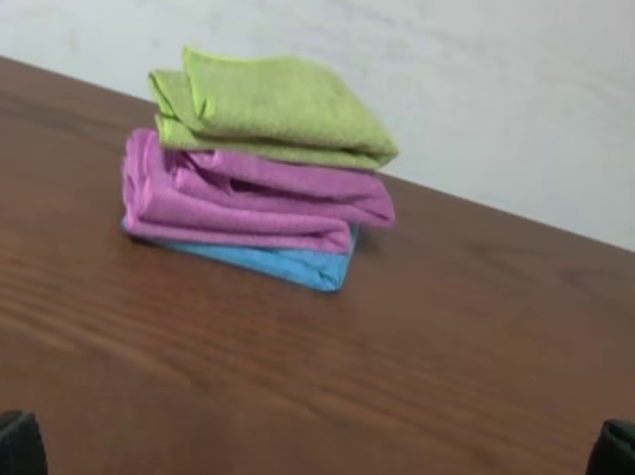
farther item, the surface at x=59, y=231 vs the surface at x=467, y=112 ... the surface at x=467, y=112
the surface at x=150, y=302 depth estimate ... 35.5 centimetres
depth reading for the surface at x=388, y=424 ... 33.0 centimetres
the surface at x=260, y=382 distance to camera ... 32.7 centimetres
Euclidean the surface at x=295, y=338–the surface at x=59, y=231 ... 16.9 centimetres
